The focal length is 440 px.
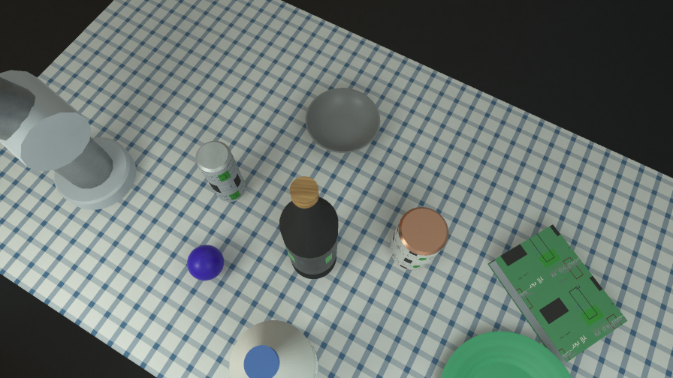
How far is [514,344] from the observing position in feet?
2.237

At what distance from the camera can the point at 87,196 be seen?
2.430ft

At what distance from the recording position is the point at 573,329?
26.47 inches

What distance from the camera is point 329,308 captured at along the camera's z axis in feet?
2.337

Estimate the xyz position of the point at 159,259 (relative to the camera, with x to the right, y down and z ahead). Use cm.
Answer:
(-29.3, 11.8, 73.8)

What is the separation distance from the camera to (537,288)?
27.36 inches

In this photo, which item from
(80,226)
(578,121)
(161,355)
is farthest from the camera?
(578,121)

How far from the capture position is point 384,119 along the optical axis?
2.769ft

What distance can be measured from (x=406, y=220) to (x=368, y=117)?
0.257 metres

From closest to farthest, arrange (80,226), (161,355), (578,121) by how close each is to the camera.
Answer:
(161,355) → (80,226) → (578,121)

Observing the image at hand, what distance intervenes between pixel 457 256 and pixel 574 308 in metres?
0.189

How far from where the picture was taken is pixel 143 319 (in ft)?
2.303

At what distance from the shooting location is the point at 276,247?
748 millimetres

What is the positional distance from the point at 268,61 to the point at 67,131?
1.342ft

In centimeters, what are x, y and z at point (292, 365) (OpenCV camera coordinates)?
(-4.3, 17.1, 43.1)

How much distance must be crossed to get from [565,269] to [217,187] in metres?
0.570

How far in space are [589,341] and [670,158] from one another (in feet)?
4.479

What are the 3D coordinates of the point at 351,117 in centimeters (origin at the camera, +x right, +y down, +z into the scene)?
(2.8, -13.5, 84.0)

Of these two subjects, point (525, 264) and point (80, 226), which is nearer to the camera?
point (525, 264)

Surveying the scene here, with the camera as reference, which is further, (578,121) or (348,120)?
(578,121)

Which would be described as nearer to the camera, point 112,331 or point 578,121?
point 112,331

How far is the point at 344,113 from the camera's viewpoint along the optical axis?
2.766 feet

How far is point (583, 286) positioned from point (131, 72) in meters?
0.898
